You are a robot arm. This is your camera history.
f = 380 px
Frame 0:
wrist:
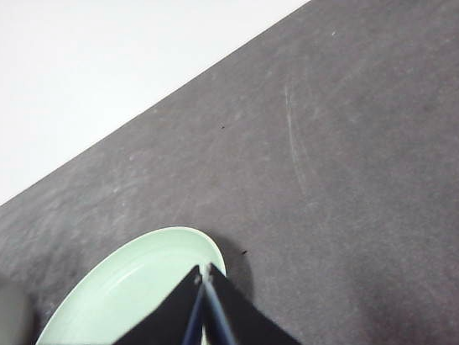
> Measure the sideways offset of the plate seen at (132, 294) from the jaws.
For the plate seen at (132, 294): 66 mm to the left.
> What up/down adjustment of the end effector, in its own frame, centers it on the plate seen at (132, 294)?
Nudge it 134 mm down.
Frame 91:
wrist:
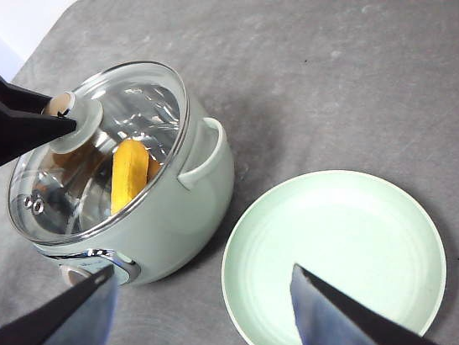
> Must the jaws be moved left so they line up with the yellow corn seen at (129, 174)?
yes
